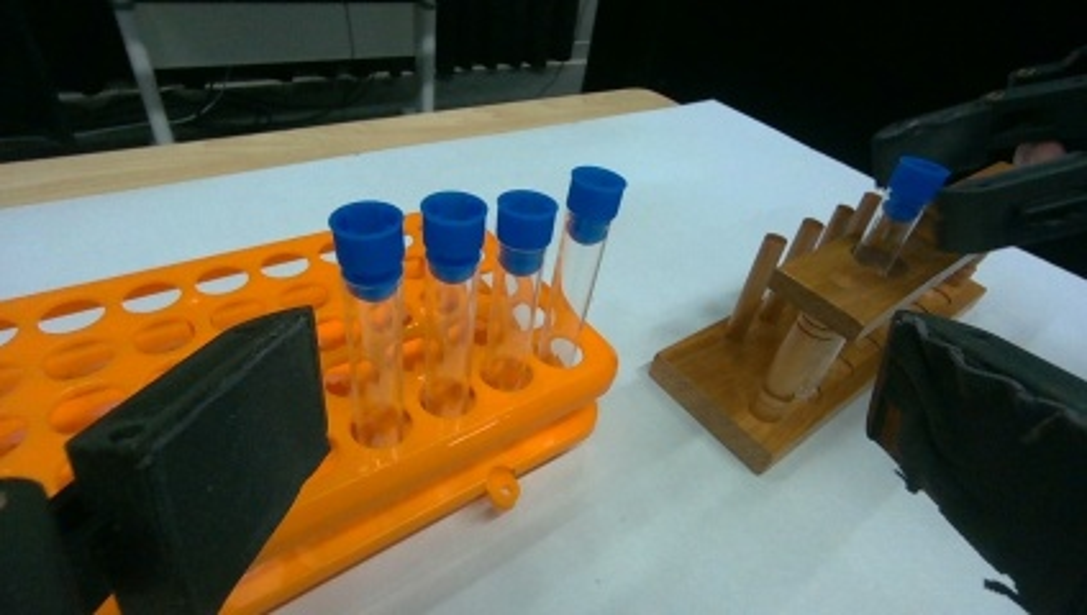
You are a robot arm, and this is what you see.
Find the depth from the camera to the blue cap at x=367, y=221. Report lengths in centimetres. About 12.8 cm
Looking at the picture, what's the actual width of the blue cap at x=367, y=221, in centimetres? About 1.4 cm
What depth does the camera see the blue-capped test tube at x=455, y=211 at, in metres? About 0.140 m
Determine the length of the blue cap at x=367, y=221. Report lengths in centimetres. About 2.3 cm
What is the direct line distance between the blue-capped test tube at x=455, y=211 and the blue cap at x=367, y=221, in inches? About 0.9 in
